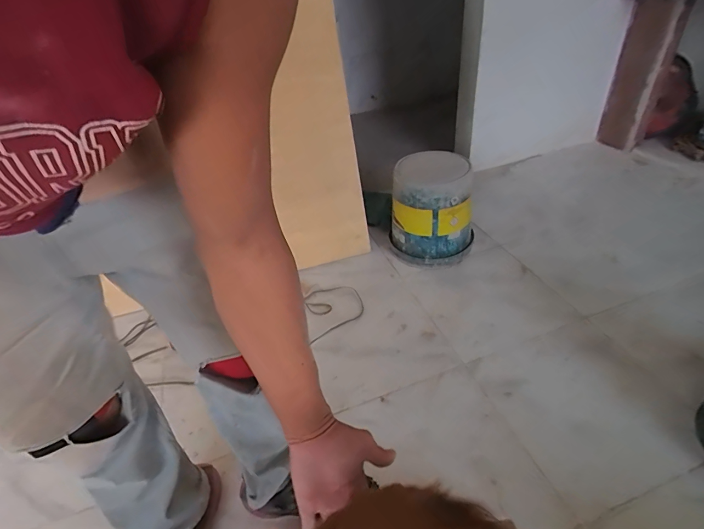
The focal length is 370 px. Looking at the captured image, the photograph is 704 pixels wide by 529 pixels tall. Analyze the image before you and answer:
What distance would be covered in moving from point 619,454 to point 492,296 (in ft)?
1.772

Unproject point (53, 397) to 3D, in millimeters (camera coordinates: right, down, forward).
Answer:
(-389, 173, 487)

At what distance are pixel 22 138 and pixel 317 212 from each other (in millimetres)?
1339

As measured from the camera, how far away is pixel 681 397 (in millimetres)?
922

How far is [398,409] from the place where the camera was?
3.163ft

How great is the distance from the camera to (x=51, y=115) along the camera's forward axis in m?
0.164

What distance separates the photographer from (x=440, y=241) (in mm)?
1412

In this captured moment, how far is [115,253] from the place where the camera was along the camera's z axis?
0.424m

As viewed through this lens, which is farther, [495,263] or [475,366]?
[495,263]

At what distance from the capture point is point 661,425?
89.9 cm

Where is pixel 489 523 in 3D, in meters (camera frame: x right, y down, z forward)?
(0.137, 0.257, 0.371)

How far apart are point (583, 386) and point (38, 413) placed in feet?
3.836

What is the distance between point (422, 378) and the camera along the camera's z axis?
3.420ft

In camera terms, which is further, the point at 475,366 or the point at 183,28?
the point at 475,366

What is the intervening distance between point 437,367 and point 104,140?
1015 mm

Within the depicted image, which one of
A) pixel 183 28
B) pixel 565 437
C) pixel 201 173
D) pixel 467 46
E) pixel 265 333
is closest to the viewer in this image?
pixel 183 28

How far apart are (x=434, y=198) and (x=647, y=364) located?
0.786 metres

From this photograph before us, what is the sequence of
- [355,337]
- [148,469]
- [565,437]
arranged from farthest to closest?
[355,337] > [565,437] > [148,469]

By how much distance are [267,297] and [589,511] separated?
31.85 inches

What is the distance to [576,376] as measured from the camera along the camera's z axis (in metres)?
1.037

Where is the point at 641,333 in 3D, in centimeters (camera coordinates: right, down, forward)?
(85.3, 20.3, 110.3)

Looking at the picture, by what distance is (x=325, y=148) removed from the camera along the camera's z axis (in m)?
1.405

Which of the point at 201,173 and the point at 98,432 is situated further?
the point at 98,432
